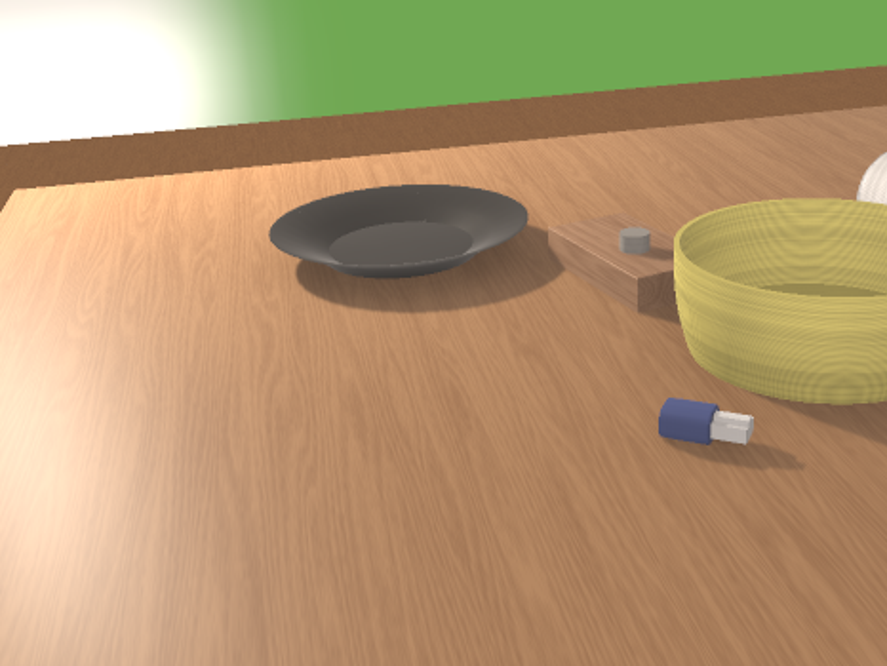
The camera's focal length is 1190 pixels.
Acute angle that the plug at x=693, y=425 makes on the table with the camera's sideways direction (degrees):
27
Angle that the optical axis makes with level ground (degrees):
24
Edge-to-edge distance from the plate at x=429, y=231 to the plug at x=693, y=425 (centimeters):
19.1
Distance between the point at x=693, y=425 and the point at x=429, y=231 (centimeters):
30.6
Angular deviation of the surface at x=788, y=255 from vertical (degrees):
9
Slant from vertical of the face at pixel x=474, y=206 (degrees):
65
